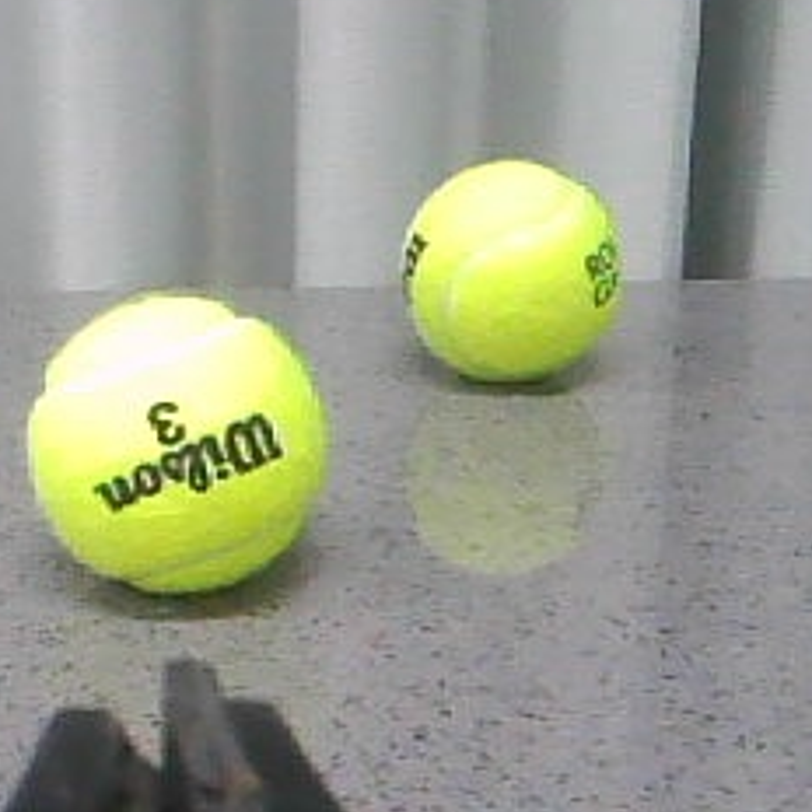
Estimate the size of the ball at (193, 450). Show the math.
Real size: about 6.4 cm
Endpoints: (42, 392), (316, 497)
Apparent size = sqrt((316 - 42)^2 + (497 - 392)^2) = 293 px
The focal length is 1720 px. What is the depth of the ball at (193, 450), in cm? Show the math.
Distance = focal length * real size / apparent size = 1720 * 6.4 / 293 = 37.6 cm
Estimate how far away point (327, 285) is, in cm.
65.8
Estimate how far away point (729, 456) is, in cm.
46.9
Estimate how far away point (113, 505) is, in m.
0.361
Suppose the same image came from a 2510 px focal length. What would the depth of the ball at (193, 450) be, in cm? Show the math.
Distance = focal length * real size / apparent size = 2510 * 6.4 / 293 = 54.8 cm
